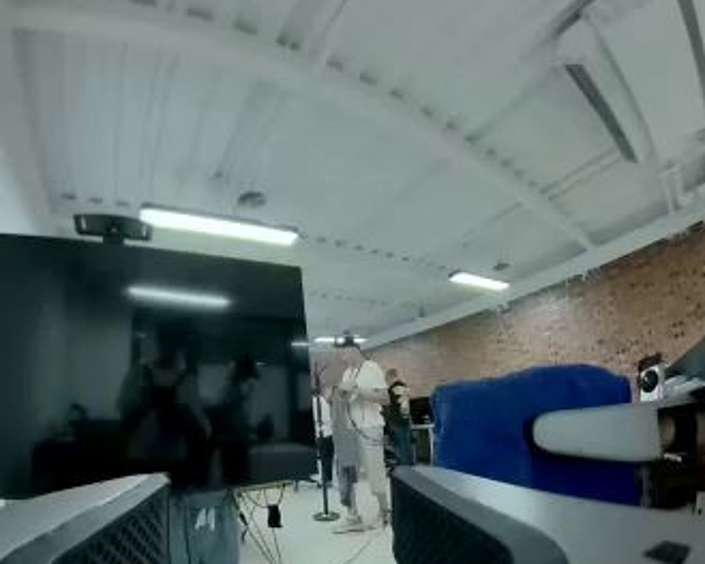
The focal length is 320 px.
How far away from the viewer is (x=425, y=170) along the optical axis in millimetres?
2665

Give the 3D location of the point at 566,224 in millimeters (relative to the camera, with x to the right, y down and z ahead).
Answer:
(2499, -695, 3571)

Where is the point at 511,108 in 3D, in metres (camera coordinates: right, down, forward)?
(1.154, -1.233, 2.158)

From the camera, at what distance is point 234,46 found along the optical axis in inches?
50.83

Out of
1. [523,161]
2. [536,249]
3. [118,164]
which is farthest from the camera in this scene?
[536,249]

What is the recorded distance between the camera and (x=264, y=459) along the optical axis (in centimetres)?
85.8

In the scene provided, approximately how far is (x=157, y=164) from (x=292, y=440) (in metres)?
2.17

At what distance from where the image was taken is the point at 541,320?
15.419 feet

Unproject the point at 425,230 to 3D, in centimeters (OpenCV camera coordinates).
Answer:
(78.6, -55.4, 352.7)

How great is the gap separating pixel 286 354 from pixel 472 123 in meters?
2.17

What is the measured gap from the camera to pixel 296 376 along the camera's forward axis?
1.01 metres

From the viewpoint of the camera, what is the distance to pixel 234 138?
2.04 m

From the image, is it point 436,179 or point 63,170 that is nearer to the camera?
point 63,170

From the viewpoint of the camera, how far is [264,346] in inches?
38.26

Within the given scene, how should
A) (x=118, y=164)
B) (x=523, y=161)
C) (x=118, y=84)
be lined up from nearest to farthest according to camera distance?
(x=118, y=84), (x=118, y=164), (x=523, y=161)

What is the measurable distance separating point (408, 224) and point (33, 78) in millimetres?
3257

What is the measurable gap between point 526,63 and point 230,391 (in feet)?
7.97

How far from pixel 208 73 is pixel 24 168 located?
1.31 m

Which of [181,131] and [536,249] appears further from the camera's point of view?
[536,249]

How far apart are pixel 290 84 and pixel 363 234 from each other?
80.77 inches

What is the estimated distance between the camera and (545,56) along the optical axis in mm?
1754

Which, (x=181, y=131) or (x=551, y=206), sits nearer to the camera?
(x=181, y=131)

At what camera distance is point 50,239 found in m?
0.66
